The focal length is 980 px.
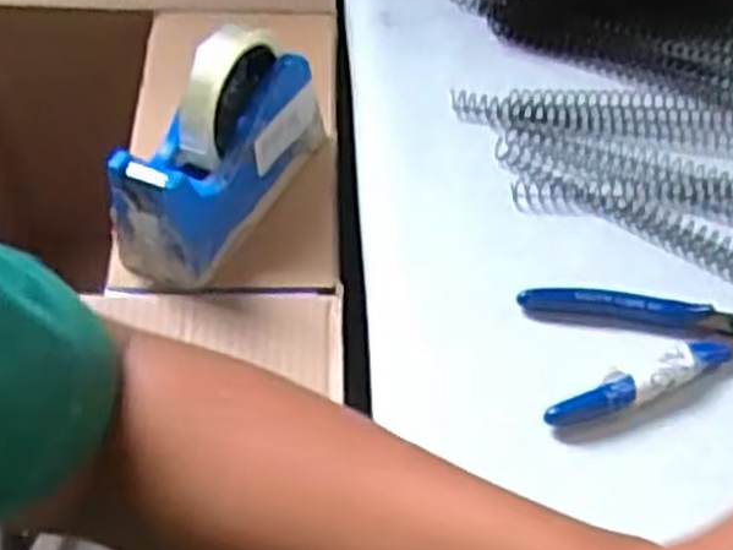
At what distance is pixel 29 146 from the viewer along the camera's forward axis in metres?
0.79

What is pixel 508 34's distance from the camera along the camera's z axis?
1.925 feet

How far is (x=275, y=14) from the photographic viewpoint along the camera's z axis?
0.78 m

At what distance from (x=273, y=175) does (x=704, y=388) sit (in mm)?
331

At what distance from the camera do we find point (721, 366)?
437 mm

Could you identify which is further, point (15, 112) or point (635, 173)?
point (15, 112)

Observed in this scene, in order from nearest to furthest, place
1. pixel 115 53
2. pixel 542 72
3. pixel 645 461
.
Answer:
pixel 645 461, pixel 542 72, pixel 115 53

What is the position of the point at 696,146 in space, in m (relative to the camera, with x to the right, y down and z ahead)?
(0.183, -0.071, 0.530)

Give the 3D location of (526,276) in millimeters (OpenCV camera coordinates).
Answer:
(78, 1, 468)

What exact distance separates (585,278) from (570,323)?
29mm

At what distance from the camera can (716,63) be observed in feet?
1.86

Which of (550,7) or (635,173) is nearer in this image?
(635,173)

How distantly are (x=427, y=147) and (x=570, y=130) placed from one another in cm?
8.0

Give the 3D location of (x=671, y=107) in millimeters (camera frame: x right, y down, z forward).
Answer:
(173, -95, 544)

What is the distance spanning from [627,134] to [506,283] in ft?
0.43

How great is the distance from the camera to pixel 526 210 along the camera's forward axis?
1.642ft

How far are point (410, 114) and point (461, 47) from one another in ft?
0.21

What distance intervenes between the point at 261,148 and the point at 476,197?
0.17 meters

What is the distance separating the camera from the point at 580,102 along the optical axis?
0.54 m

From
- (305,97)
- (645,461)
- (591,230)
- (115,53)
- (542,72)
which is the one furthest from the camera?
(115,53)

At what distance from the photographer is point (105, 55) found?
773mm

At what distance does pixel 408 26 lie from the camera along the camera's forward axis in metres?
0.60

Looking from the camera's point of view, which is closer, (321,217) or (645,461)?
(645,461)
